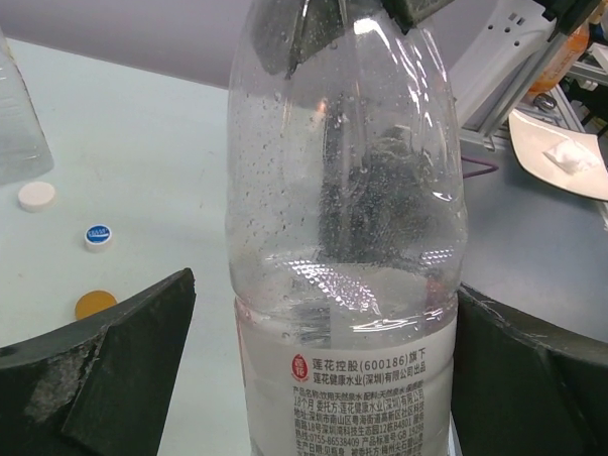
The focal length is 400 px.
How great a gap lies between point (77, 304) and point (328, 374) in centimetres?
40.8

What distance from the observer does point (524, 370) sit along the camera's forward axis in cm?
8.1

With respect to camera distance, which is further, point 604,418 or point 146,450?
point 146,450

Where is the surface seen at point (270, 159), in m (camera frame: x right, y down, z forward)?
(-0.007, -0.015, 0.086)

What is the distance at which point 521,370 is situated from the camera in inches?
3.22

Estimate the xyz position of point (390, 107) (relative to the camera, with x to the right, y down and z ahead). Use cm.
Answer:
(2.0, -2.7, 8.9)

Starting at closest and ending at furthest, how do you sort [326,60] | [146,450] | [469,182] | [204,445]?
[326,60] → [146,450] → [204,445] → [469,182]

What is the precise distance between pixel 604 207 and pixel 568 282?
24.9 centimetres

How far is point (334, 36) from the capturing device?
83 mm

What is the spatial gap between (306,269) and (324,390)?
0.097ft

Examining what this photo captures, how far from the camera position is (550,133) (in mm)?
820

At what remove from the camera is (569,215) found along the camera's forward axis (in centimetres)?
69.9

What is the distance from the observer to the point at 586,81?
42.88 inches

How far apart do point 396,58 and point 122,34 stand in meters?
0.78

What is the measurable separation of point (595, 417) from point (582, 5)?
48.2 centimetres

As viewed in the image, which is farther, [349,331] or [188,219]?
[188,219]

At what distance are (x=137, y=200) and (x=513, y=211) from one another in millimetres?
599

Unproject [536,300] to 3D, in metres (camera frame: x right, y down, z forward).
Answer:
(0.340, 0.105, 0.562)

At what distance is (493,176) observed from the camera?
0.72 m

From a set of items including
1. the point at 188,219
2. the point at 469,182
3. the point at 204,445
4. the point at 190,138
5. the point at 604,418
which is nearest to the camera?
the point at 604,418

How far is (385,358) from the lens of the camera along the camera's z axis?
0.293 feet

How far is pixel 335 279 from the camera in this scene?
88 mm

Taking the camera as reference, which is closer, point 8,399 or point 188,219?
point 8,399
